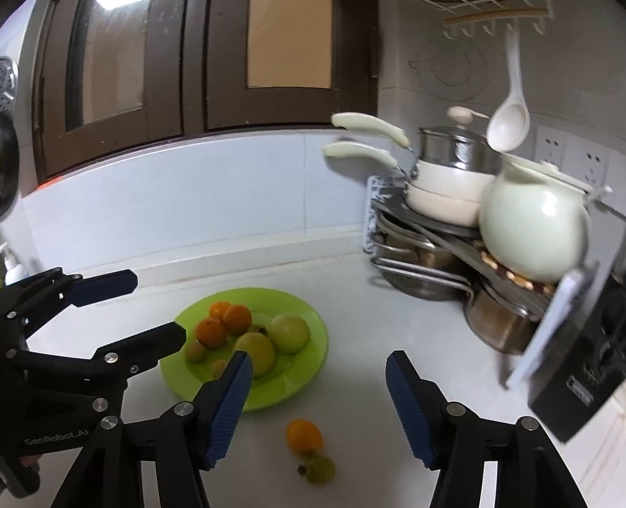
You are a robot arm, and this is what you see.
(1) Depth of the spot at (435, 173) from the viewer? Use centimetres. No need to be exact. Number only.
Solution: 37
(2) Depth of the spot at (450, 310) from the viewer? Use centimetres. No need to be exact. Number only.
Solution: 40
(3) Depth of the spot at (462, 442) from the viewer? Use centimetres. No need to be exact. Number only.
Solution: 5
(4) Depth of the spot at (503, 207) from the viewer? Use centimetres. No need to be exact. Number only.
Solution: 24
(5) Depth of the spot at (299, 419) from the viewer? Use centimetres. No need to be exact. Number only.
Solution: 22
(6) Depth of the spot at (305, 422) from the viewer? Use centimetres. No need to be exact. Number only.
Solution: 22
